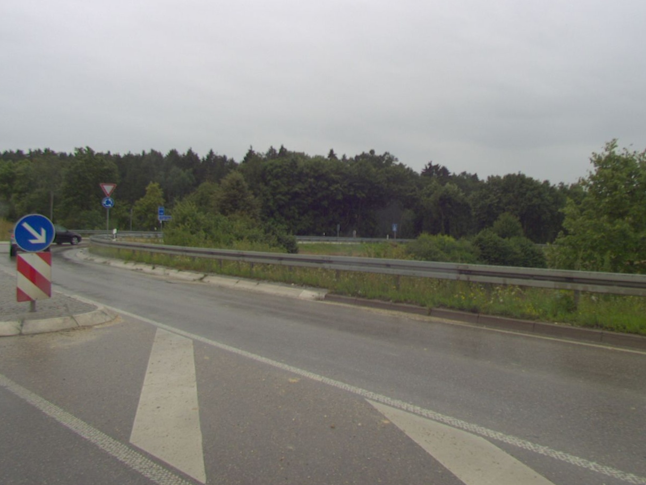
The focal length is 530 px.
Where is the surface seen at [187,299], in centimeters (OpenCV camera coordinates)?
(-307, 126, 1229)

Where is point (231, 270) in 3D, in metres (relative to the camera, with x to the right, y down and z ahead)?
(-2.88, 0.85, 16.92)

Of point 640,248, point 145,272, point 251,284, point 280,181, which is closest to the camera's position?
point 640,248

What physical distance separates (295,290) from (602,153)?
324 inches

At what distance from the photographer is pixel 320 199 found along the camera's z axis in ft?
260

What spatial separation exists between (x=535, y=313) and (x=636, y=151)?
264 inches

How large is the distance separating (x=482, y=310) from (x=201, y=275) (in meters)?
11.1

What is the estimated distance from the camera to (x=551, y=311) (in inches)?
330

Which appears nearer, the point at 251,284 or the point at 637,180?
the point at 637,180

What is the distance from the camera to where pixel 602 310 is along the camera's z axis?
8.00 metres

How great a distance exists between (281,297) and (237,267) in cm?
455

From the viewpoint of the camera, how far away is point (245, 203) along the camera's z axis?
44938 millimetres

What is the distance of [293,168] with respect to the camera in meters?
79.6

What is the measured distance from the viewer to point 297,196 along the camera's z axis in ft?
259

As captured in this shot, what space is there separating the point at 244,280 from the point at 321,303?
4582 millimetres

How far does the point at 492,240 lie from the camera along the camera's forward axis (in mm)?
64341

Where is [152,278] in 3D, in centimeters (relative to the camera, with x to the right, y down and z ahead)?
(-568, 116, 1795)

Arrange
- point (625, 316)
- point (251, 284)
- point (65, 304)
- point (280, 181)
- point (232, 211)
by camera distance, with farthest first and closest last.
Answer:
point (280, 181)
point (232, 211)
point (251, 284)
point (65, 304)
point (625, 316)

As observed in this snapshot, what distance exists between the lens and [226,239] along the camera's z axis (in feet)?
107

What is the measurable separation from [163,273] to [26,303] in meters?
8.72

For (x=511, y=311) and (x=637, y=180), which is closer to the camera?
(x=511, y=311)

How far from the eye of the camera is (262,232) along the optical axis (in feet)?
125
